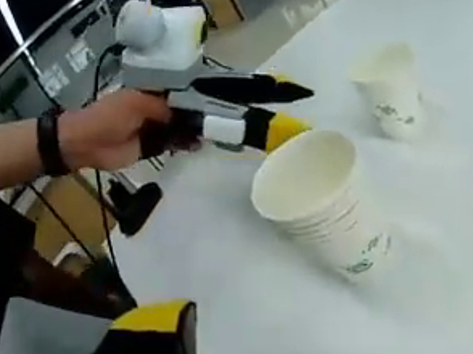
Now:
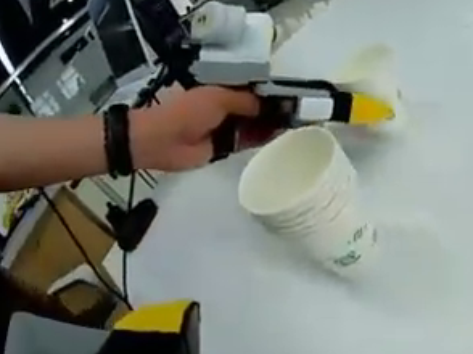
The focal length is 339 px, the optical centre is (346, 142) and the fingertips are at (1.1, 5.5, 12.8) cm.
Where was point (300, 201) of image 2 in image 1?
[316, 210]
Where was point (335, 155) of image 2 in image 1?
[356, 162]
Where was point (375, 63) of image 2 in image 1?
[395, 64]
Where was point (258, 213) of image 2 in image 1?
[272, 218]
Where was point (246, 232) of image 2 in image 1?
[254, 230]
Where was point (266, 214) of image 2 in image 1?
[280, 221]
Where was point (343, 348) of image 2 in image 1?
out of view
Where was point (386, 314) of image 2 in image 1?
[395, 323]
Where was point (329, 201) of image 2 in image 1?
[346, 212]
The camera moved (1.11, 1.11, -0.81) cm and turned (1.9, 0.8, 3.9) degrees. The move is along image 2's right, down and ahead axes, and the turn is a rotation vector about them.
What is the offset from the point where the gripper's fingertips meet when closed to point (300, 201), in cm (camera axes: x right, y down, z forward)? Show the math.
Same point in image 1: (316, 210)
Lens distortion: small
Without the rotation = (316, 210) rotated by (-1.9, -0.8, -3.9) degrees = (316, 224)
Parallax in y = 224 − 201 = 23 px
Pixels from centre = 224 − 142 = 82 px
Depth = (focal length × move down − pixels from centre × move ahead) ÷ parallax = (339 × 1.11 − 82 × (-0.81)) ÷ 23 = (376.29 − (-66.42)) ÷ 23 = 442.71 ÷ 23 = 19.2 cm
Right of the camera = (x − centre x) × depth ÷ focal length = (300 − 346) × 19.2 ÷ 339 = -2.6 cm
Down from the camera = (y − centre y) × depth ÷ focal length = (201 − 142) × 19.2 ÷ 339 = 3.3 cm
Offset = (right, down, depth) − fingertips = (-2.6, 3.3, 19.2) − (1.1, 5.5, 12.8) = (-3.7, -2.2, 6.4) cm
Would the fingertips close on that exact spot? no
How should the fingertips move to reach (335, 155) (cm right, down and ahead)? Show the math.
Same point in image 1: (356, 162)
Lens distortion: small
Without the rotation = (356, 162) rotated by (-1.9, -0.8, -3.9) degrees = (353, 173)
Parallax in x = 353 − 335 = 18 px
Pixels from centre = 353 − 346 = 7 px
Depth = (focal length × move right − pixels from centre × move ahead) ÷ parallax = (339 × 1.11 − 7 × (-0.81)) ÷ 18 = (376.29 − (-5.67)) ÷ 18 = 381.96 ÷ 18 = 21.2 cm
Right of the camera = (x − centre x) × depth ÷ focal length = (335 − 346) × 21.2 ÷ 339 = -0.7 cm
Down from the camera = (y − centre y) × depth ÷ focal length = (155 − 142) × 21.2 ÷ 339 = 0.8 cm
Offset = (right, down, depth) − fingertips = (-0.7, 0.8, 21.2) − (1.1, 5.5, 12.8) = (-1.8, -4.7, 8.4) cm
Would the fingertips close on that exact spot? no
